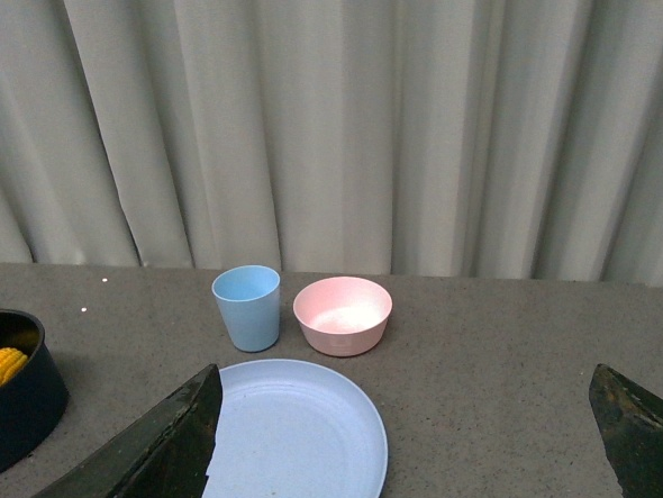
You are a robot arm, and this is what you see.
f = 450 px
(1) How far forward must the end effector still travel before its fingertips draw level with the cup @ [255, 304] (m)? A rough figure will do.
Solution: around 0.33 metres
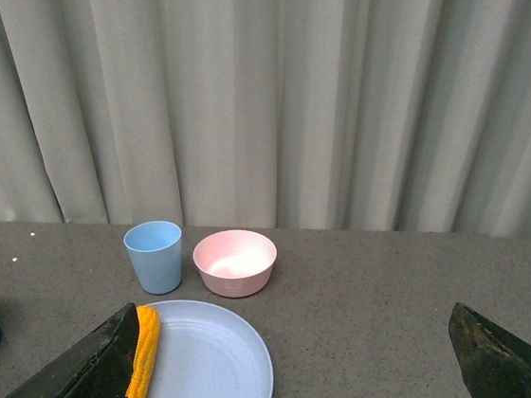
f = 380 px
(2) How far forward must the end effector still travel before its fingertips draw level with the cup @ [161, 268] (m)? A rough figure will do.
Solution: around 0.33 metres
